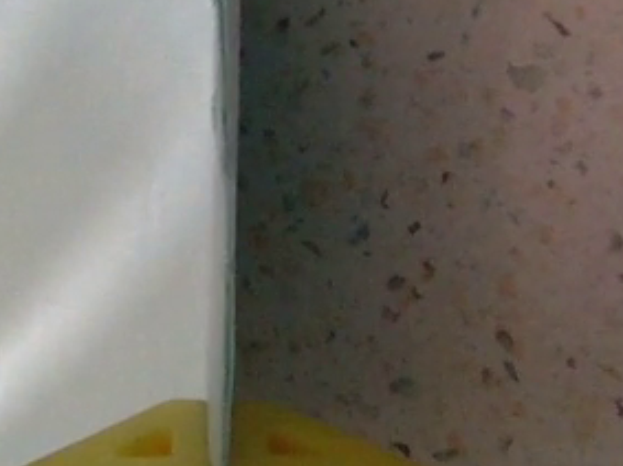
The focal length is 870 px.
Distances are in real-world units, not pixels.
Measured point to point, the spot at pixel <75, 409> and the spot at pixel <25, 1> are 7 centimeters apart.
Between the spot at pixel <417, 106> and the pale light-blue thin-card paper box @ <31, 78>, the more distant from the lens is the pale light-blue thin-card paper box @ <31, 78>.
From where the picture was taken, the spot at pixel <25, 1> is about 14 centimeters away.
